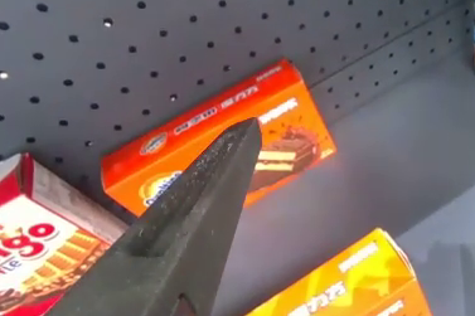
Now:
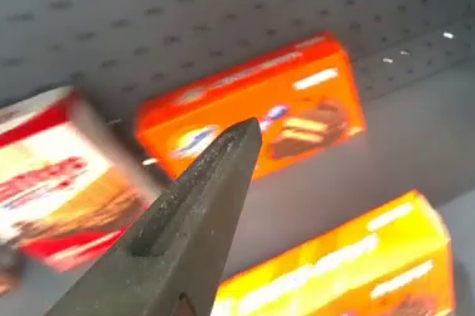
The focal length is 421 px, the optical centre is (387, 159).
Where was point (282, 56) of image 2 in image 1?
[242, 90]
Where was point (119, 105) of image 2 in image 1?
[81, 162]
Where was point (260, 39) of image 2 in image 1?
[216, 77]
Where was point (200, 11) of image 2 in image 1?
[150, 60]
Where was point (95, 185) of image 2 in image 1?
[66, 248]
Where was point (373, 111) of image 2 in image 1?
[342, 131]
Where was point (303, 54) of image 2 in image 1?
[261, 87]
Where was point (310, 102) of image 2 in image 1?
[276, 133]
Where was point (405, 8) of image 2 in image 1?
[361, 24]
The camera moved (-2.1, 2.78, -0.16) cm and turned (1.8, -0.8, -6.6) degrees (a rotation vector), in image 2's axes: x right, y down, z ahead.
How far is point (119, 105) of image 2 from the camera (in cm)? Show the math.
Match in image 1: (81, 162)
Lens distortion: small
Without the rotation = (81, 162) rotated by (-1.8, 0.8, 6.6) degrees = (91, 141)
Disparity in y = 141 − 105 = 36 px
Pixels from centre = 141 − 159 = -18 px
Depth = (focal length × move down − pixels from centre × move ahead) ÷ disparity = (421 × 2.78 − (-18) × (-0.16)) ÷ 36 = (1170.38 − 2.88) ÷ 36 = 1167.5 ÷ 36 = 32.4 cm
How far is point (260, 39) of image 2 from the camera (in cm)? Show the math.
Match in image 1: (216, 77)
Lens distortion: small
Without the rotation = (216, 77) rotated by (-1.8, 0.8, 6.6) degrees = (233, 73)
Disparity in y = 73 − 39 = 34 px
Pixels from centre = 73 − 159 = -86 px
Depth = (focal length × move down − pixels from centre × move ahead) ÷ disparity = (421 × 2.78 − (-86) × (-0.16)) ÷ 34 = (1170.38 − 13.76) ÷ 34 = 1156.62 ÷ 34 = 34.0 cm
